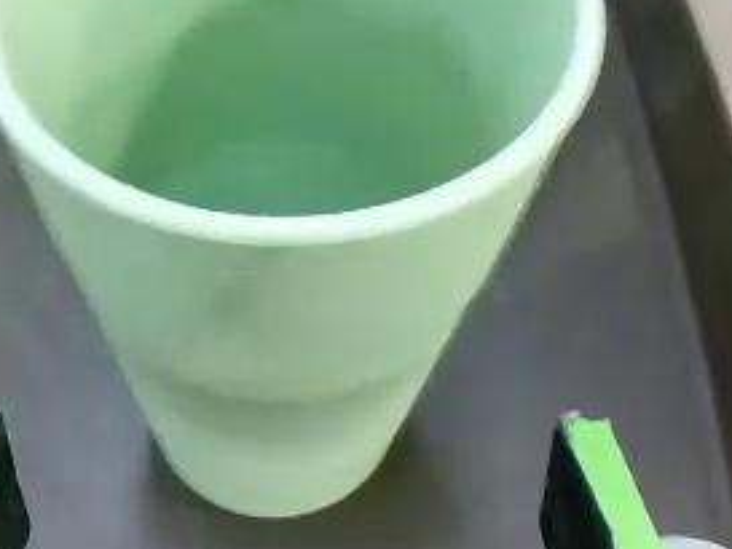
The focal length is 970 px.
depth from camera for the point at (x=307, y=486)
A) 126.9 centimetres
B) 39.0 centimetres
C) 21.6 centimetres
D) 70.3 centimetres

C

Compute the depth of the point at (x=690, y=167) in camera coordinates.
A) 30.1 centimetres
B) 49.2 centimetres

A

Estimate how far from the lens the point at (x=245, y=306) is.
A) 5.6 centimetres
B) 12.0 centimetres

B

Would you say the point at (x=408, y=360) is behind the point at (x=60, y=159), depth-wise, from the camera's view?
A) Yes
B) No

A

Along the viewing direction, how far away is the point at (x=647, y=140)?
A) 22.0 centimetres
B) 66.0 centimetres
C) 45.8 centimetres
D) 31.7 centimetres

D

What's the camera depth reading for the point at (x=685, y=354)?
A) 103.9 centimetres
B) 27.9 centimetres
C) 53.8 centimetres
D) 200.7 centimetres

B

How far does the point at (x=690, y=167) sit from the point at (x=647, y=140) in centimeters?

2.2 centimetres

